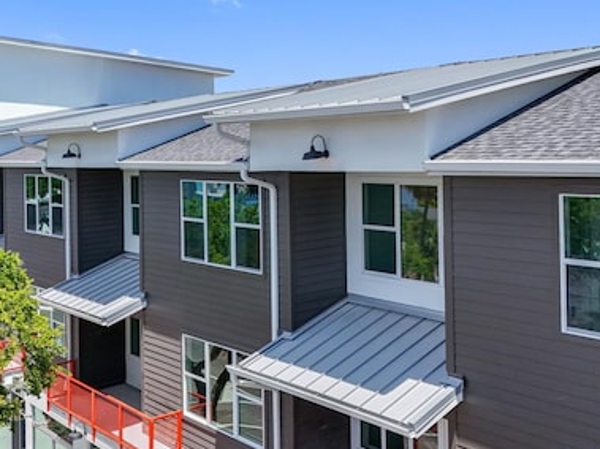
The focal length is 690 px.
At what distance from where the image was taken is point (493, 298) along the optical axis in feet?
26.2

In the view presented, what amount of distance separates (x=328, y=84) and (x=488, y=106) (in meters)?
6.90

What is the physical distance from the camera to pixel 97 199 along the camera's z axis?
16.4 metres

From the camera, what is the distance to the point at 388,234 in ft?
34.3

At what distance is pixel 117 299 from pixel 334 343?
6078mm

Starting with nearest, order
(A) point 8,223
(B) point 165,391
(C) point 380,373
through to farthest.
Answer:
(C) point 380,373 < (B) point 165,391 < (A) point 8,223

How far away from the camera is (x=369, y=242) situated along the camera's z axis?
10.8 meters

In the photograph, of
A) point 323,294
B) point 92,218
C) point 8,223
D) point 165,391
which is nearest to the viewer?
point 323,294

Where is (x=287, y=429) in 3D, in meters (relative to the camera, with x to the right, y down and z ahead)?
(-0.20, 3.14, 10.56)

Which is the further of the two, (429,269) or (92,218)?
(92,218)

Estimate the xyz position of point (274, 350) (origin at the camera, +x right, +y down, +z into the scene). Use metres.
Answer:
(-0.38, 1.89, 10.38)

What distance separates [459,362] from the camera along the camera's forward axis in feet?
27.4

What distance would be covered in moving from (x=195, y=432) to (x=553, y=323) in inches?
294

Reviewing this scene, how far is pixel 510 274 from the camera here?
308 inches

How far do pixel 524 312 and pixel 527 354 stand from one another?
1.55 ft

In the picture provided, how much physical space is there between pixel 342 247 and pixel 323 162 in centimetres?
186

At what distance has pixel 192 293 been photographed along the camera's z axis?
501 inches

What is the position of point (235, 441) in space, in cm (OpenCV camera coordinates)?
(-111, 370, 1170)

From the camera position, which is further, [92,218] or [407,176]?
[92,218]

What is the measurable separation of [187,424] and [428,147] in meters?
7.36

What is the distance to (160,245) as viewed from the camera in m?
13.5

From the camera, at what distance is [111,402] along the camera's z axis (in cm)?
1380
